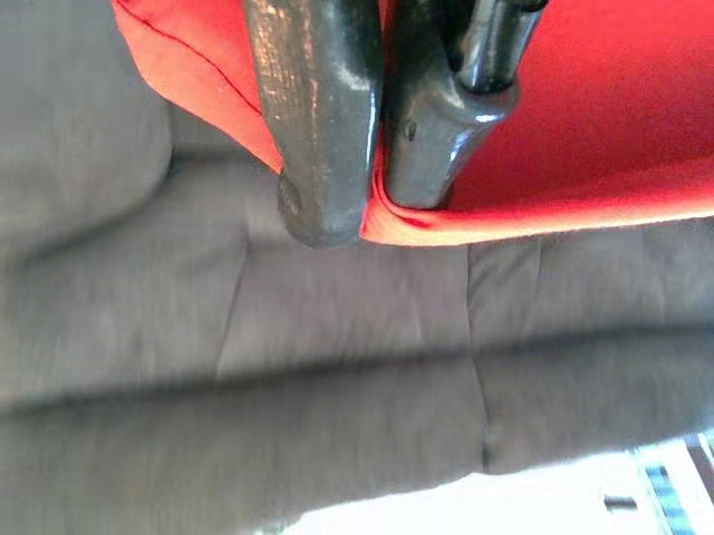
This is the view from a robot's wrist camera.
Q1. Along the viewing direction, how far away is the point at (164, 473) (cm)? Just the number.
A1. 53.3

Q2. Depth of the point at (133, 263) from the viewer (cm)? Just the number.
A2. 57.0

Q3. What's the camera depth reading for the point at (218, 372) (cm)? Just the number.
A3. 60.8

Q4. Please tell me the depth of the point at (325, 276) as seen from the camera. Use cm. Just the number.
A4. 66.4

Q5. How far is the point at (283, 327) from where the picture was taken (cm)? Just the number.
A5. 63.8

Q6. Need depth of the point at (206, 323) from the camera. Use cm. Just the number.
A6. 60.1

